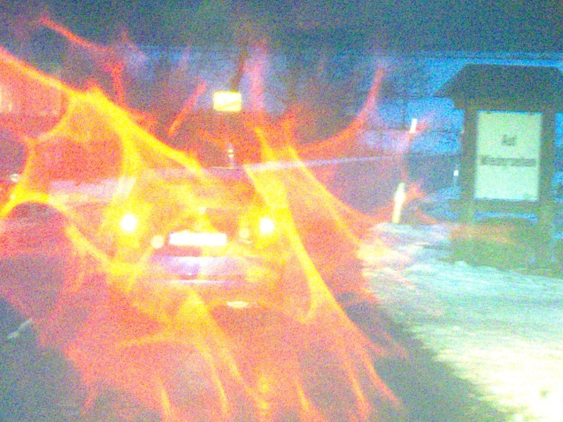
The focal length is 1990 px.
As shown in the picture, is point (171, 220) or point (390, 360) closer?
point (390, 360)

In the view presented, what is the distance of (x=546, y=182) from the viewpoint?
2821 centimetres

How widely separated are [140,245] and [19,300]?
3398 mm

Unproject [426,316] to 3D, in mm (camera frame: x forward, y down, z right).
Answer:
(20698, 1085, 1506)

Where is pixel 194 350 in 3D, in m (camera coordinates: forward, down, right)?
(18.14, 1.26, -0.79)

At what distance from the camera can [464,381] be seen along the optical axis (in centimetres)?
1471

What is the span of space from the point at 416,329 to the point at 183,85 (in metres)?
49.9

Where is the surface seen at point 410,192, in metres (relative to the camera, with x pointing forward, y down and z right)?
(43.37, -0.38, 2.80)

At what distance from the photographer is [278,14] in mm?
68362

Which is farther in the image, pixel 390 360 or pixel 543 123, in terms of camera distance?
pixel 543 123

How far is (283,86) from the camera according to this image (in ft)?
224

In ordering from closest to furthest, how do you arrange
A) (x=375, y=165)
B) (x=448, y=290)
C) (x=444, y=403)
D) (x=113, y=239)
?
1. (x=444, y=403)
2. (x=113, y=239)
3. (x=448, y=290)
4. (x=375, y=165)

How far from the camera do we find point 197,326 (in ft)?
59.2

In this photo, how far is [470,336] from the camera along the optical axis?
17.8 metres

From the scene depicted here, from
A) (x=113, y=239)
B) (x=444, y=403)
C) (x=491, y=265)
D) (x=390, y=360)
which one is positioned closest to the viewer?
(x=444, y=403)

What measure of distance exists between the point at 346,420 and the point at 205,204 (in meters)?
6.19

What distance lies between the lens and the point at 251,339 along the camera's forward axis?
58.9 feet

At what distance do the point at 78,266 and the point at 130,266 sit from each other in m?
0.50

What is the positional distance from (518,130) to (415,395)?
14867 mm

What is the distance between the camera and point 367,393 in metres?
13.7

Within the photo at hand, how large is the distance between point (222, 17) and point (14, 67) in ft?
71.5

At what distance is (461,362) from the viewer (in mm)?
16044

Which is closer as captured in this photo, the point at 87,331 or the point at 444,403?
the point at 444,403
